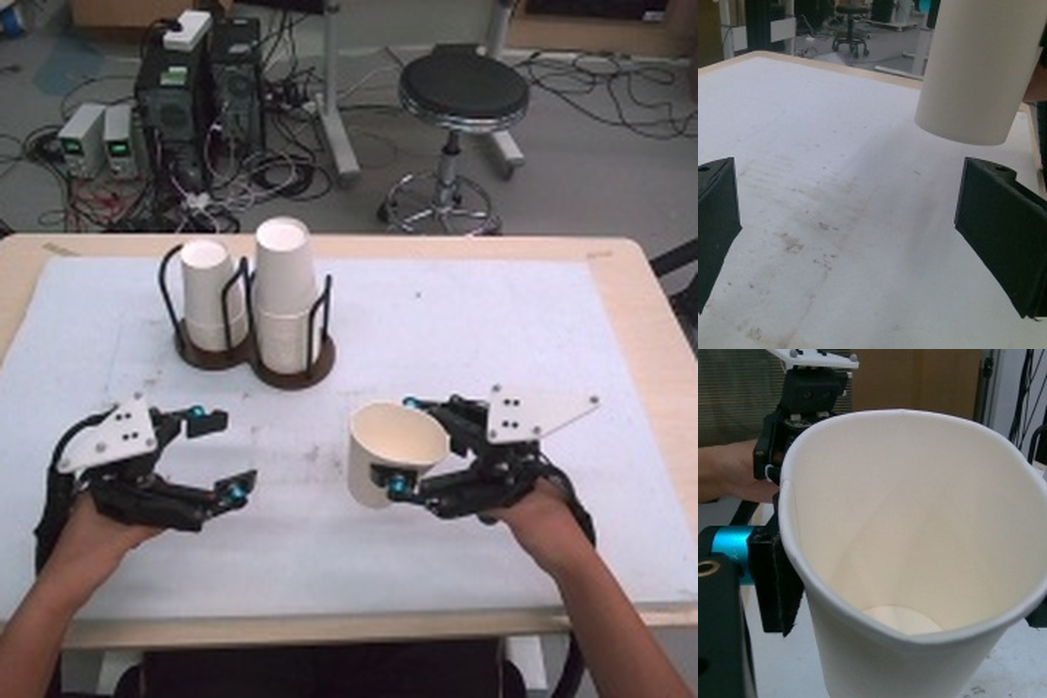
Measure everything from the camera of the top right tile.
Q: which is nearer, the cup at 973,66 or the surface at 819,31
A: the cup at 973,66
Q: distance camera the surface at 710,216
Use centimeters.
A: 7.9 centimeters
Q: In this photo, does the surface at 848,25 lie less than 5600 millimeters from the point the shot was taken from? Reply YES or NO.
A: YES
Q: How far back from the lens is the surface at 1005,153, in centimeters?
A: 40.0 centimeters
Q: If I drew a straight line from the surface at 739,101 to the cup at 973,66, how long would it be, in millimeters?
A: 349 millimeters
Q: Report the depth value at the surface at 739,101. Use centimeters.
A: 42.3 centimeters
